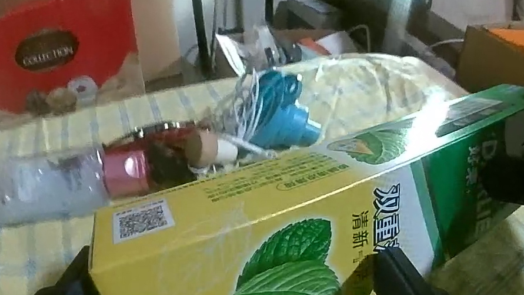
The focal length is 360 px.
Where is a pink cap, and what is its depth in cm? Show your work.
Pixel: (124, 167)
Edge pixels: (103, 176), (149, 169)
Size in pixels = sqrt((149 - 103)**2 + (176 - 169)**2) = 47 px
Actual size ~ 3.1 cm
Depth = focal length * actual size / size in pixels = 360 * 3.1 / 47 = 23.7 cm
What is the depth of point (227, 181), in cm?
11.7
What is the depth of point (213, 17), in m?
1.09
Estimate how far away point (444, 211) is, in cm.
11.9
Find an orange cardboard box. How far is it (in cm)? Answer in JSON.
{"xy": [496, 47], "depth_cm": 34.3}
